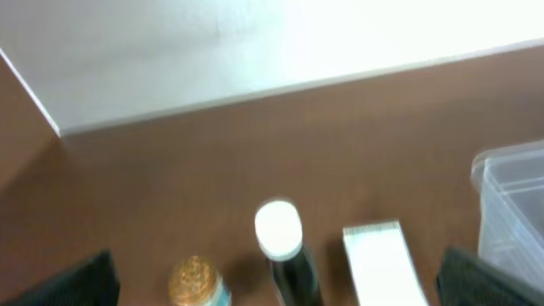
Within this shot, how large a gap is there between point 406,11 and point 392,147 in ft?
0.896

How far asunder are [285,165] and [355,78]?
26.0 centimetres

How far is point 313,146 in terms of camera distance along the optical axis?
467 millimetres

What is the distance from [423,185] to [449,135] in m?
0.101

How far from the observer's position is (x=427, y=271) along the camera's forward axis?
28.1 centimetres

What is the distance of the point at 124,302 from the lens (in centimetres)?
33.3

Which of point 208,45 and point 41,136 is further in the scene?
point 41,136

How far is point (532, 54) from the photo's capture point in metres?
0.524

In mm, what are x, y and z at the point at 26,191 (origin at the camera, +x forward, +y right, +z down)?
(563, -412, 64)

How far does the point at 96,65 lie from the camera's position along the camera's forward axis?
0.643m

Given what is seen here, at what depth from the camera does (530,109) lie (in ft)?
1.370

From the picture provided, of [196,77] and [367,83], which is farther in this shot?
[196,77]

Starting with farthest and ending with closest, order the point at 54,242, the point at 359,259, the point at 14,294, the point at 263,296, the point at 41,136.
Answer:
the point at 41,136
the point at 54,242
the point at 14,294
the point at 263,296
the point at 359,259

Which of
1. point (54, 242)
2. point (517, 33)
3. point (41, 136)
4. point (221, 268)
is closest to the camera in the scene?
point (221, 268)

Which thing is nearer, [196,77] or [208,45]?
[208,45]

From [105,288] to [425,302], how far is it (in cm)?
22.1

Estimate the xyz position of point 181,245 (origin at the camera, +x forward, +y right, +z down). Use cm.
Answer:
(37.8, -10.2, 10.4)

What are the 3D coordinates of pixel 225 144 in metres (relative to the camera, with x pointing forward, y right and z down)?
(0.530, -0.074, -0.014)

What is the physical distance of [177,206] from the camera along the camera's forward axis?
43.5 cm

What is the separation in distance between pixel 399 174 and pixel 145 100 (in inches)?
20.58

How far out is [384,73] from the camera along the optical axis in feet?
1.946

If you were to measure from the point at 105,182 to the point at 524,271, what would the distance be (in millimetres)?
531

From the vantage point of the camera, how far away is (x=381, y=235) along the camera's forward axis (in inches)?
11.32
